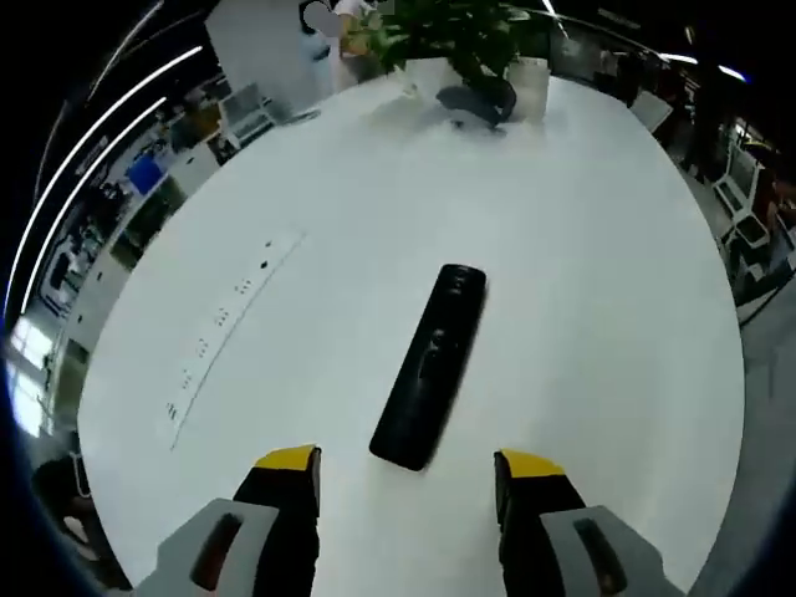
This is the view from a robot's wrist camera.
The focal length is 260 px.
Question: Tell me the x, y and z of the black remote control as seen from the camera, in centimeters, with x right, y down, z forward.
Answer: (1.3, 3.3, 17.2)

